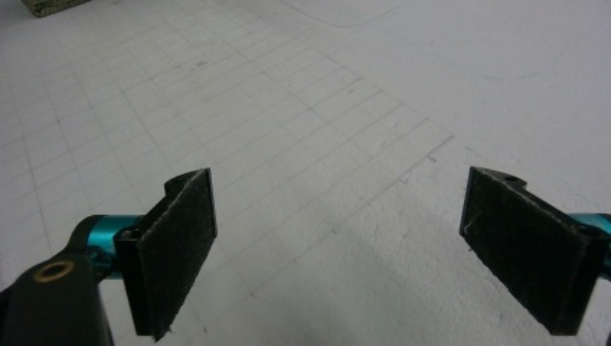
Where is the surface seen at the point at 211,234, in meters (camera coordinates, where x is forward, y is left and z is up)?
(0.105, 0.032, -0.021)

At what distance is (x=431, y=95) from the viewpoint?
0.680 ft

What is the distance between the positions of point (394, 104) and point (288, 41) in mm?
116

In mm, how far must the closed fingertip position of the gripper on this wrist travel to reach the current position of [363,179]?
62

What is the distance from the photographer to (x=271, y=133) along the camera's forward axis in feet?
0.652

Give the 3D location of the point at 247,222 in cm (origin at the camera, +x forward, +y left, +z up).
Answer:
(16.1, 3.0, -2.6)

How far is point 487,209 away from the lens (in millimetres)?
87

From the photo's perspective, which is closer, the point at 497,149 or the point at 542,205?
the point at 542,205

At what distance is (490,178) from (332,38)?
0.694ft

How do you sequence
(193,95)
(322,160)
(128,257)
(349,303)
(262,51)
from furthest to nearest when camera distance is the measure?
(262,51) → (193,95) → (322,160) → (349,303) → (128,257)

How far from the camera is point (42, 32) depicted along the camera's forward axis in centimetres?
32.0

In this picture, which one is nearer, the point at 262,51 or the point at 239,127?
the point at 239,127

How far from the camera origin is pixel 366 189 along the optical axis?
0.166 meters

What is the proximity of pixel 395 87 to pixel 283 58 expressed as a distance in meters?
0.093

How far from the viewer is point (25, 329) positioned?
4.6cm

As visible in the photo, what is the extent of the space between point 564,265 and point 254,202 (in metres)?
0.131

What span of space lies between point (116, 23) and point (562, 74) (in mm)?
391

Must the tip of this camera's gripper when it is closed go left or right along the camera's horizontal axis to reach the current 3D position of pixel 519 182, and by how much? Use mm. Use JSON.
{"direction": "right", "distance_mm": 49}

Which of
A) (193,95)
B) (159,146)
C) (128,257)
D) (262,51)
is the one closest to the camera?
(128,257)

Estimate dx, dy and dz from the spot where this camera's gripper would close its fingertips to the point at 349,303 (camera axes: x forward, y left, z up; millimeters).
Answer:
(19, -10, -49)

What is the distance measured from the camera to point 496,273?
84 mm

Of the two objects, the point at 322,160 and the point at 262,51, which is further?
the point at 262,51

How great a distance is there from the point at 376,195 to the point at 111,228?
0.401 feet

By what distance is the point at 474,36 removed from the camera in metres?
0.245

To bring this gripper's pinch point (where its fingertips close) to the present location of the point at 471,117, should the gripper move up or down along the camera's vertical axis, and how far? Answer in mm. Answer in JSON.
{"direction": "up", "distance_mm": 40}

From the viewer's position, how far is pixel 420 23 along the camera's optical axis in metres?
0.264

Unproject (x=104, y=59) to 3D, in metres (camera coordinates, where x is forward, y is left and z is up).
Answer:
(0.275, 0.177, 0.100)
